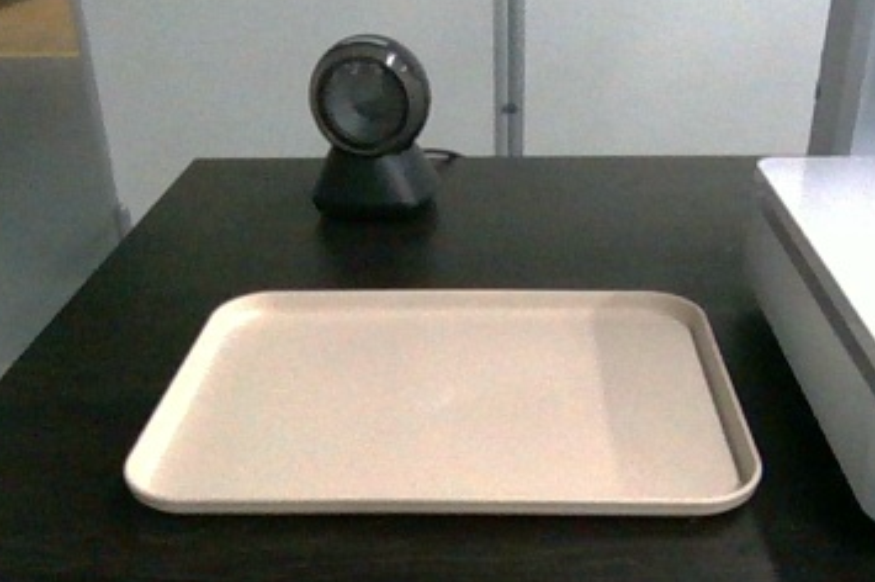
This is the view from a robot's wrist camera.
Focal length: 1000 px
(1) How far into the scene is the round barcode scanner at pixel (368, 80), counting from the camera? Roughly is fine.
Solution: 73 cm or so.
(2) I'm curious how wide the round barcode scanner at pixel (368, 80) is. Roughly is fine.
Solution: Around 8 cm, I'd say.
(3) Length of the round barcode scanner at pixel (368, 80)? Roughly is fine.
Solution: around 13 cm
